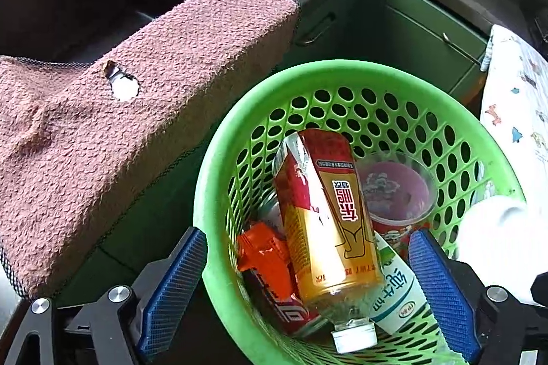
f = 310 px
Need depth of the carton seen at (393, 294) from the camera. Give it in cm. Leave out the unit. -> 26.7
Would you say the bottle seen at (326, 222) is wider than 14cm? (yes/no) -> No
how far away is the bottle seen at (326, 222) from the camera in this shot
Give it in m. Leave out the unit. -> 0.212
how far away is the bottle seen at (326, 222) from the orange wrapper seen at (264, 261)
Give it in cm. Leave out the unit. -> 5.8
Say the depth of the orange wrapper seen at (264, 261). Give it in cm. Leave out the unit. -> 21.9
